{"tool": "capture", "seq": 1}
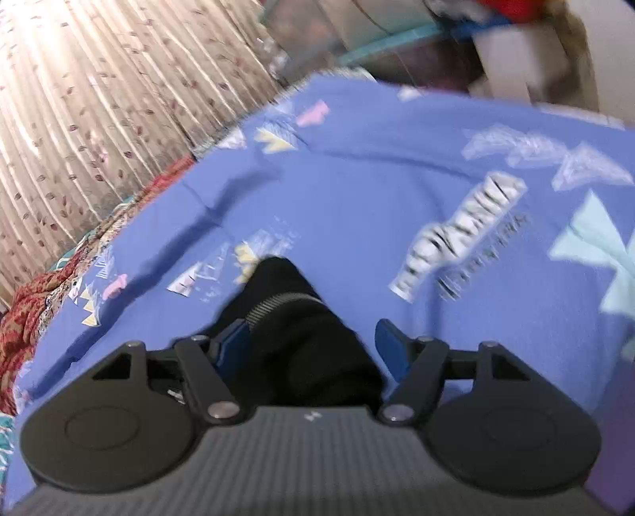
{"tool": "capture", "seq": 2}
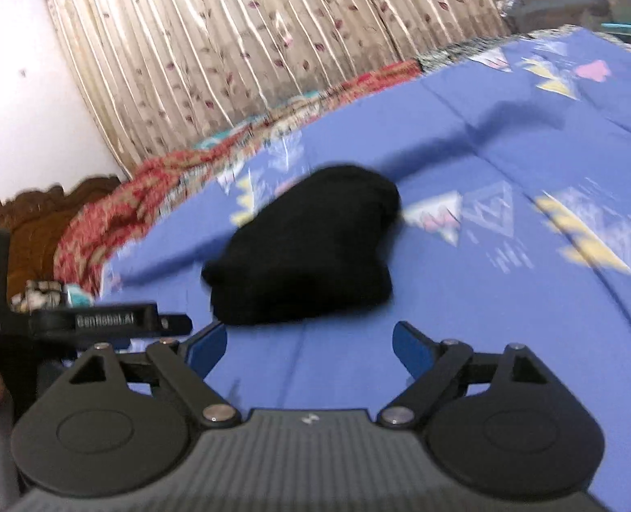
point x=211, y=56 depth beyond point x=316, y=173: 0.680 m
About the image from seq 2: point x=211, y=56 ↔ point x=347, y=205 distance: 1.177 m
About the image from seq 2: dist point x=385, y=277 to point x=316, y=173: 0.161 m
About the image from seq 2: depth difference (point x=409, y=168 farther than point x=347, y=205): 0.108 m
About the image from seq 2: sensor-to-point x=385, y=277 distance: 0.235 m
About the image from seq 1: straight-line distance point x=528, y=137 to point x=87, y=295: 0.873 m
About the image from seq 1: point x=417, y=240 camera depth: 0.228 m
